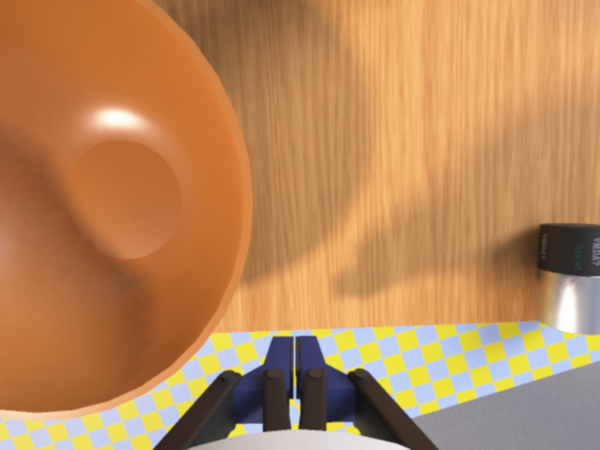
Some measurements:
left or right from the fingertips to the bowl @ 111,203 = Left
up/down move to align with the bowl (tool frame) = 6cm up
the battery vertical misalignment, end effector frame = 3cm up
pixel 218,146 distance from fingertips = 9cm
pixel 596,336 separation from fingertips = 17cm
